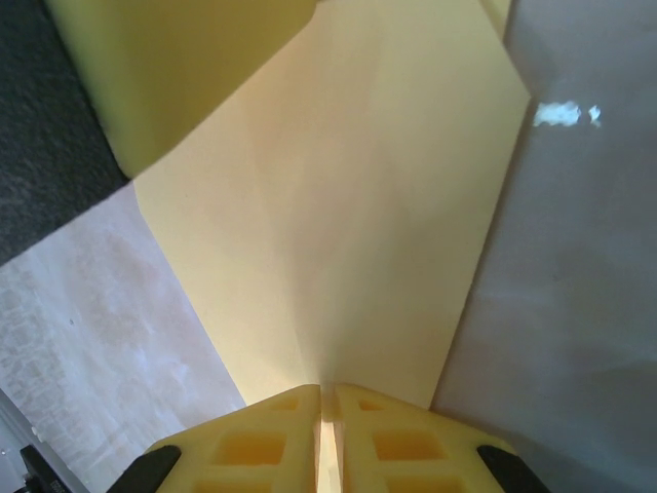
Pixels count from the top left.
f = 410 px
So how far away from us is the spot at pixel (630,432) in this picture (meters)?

approximately 0.057 meters

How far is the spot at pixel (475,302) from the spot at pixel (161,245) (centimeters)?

approximately 9.3 centimeters

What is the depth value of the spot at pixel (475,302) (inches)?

approximately 2.6 inches

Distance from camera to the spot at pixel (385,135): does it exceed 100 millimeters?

no

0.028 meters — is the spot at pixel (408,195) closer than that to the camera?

no

